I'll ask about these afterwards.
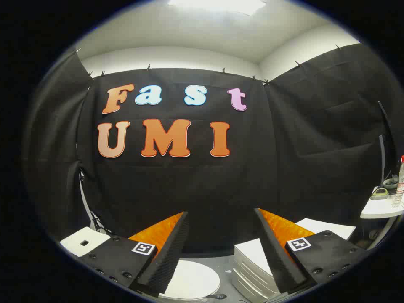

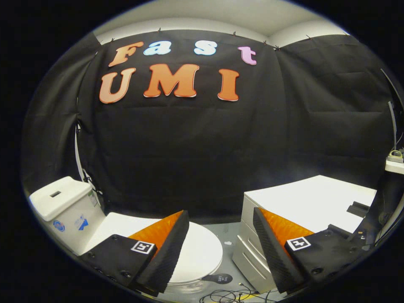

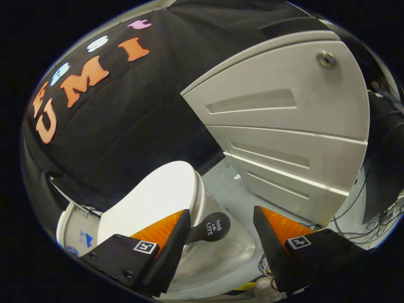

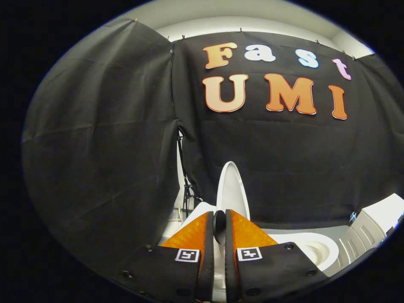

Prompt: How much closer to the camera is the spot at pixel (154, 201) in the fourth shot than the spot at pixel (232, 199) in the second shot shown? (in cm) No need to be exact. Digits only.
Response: 27

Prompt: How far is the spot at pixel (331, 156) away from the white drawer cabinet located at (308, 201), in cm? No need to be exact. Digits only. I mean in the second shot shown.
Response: 82

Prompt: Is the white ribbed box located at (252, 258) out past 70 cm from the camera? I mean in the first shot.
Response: No.

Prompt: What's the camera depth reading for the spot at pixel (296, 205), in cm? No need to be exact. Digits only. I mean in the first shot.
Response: 98

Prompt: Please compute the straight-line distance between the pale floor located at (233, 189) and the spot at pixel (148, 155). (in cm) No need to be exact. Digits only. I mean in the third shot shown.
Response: 68

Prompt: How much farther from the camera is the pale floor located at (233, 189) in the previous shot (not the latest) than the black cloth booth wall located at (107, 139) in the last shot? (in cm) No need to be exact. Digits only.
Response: 26

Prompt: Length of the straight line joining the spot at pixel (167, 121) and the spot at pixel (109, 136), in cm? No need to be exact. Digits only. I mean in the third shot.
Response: 46

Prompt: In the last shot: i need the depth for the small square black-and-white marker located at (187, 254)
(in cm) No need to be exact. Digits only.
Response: 6

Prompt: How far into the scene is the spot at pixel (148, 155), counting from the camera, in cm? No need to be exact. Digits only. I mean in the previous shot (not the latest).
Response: 102

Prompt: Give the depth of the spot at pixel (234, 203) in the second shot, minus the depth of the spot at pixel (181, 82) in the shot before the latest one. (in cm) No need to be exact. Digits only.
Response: 27

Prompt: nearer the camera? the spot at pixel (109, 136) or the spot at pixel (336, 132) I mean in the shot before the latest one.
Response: spot at pixel (336, 132)

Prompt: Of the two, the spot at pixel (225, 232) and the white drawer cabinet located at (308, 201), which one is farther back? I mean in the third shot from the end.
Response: spot at pixel (225, 232)

